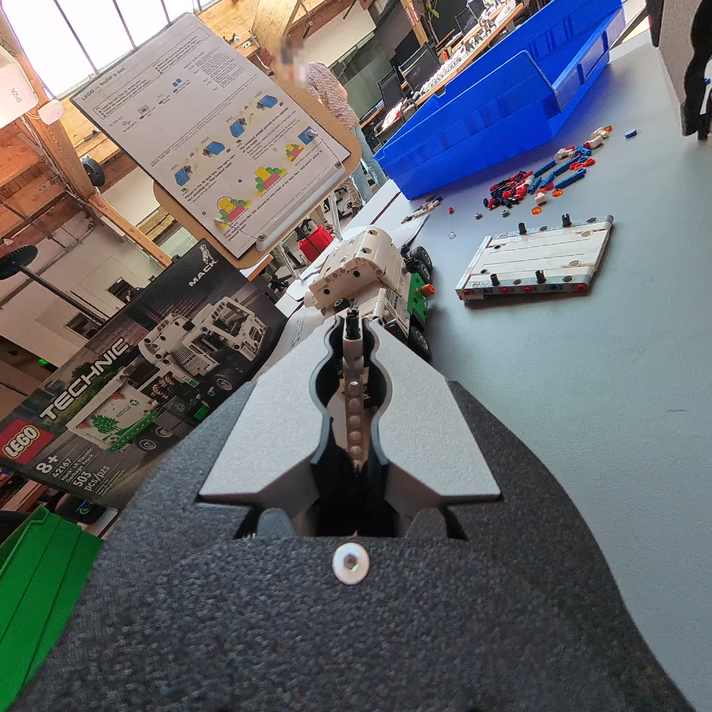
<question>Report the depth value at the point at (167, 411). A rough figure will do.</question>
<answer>Estimated at 42 cm.</answer>
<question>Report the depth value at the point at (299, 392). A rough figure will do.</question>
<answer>Estimated at 9 cm.</answer>
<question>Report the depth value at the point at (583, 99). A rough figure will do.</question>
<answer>Estimated at 39 cm.</answer>
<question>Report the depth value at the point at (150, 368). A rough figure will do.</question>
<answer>Estimated at 40 cm.</answer>
